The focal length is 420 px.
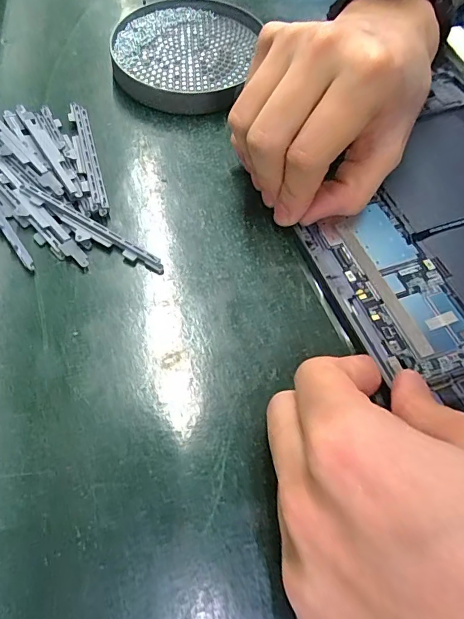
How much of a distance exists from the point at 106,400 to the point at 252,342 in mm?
72

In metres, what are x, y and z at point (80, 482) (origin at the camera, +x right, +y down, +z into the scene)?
(-0.062, 0.067, 0.177)

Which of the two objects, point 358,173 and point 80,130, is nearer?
point 358,173

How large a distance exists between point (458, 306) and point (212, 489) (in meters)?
0.143

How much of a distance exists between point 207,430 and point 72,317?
8.2cm

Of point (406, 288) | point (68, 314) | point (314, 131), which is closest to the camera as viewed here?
point (314, 131)

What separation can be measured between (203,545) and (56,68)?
0.300m

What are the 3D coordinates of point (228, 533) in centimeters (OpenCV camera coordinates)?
(-0.4, 8.1, 18.0)

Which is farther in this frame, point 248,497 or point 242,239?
point 242,239

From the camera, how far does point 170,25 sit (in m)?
0.286

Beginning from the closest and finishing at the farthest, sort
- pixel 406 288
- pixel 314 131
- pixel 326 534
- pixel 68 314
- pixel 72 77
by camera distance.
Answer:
pixel 326 534 → pixel 314 131 → pixel 68 314 → pixel 406 288 → pixel 72 77

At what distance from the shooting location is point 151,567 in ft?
0.562

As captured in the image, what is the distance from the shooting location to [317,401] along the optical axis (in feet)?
0.473

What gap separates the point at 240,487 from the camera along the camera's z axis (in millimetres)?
185

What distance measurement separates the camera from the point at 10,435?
17.8 centimetres

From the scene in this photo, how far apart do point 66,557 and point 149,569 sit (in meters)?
0.031

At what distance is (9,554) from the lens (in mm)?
164

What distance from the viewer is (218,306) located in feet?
0.706

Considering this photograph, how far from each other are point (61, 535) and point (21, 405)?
5.1 centimetres

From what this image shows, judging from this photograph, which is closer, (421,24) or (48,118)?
(421,24)

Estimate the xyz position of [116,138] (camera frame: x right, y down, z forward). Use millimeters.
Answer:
(-75, -112, 249)

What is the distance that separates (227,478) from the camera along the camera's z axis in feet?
0.608

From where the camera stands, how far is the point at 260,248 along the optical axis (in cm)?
23.1
